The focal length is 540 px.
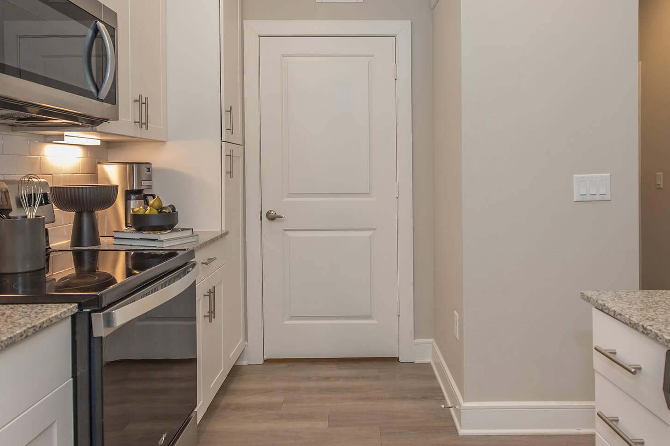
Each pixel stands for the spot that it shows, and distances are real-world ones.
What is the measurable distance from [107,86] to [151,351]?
945 millimetres

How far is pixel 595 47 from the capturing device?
7.58 ft

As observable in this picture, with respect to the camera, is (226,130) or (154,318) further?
(226,130)

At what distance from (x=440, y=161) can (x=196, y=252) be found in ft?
4.67

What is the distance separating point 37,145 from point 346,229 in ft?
5.75

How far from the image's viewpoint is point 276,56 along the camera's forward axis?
3301mm

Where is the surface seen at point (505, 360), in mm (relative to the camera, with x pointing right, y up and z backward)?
(782, -620, -2489)

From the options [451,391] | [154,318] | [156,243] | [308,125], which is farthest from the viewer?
[308,125]

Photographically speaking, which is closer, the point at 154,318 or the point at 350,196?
the point at 154,318

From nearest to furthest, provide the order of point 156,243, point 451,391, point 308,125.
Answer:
point 156,243
point 451,391
point 308,125

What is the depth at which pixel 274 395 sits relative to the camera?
298 centimetres

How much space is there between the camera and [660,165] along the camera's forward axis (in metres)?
3.99

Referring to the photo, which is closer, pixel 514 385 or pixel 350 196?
pixel 514 385

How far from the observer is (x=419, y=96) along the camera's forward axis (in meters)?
3.28

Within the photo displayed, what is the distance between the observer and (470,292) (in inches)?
96.8

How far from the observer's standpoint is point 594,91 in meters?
2.33

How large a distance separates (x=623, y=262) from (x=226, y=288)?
1.99 meters

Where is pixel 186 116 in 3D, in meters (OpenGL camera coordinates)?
(-0.76, 0.56, -2.80)

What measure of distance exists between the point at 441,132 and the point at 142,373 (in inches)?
78.4

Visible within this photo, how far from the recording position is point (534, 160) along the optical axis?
2.38 metres

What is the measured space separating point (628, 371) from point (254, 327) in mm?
2526

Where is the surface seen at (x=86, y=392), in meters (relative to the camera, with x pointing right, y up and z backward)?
(-0.60, -0.41, -1.40)

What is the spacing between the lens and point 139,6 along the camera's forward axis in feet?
7.92
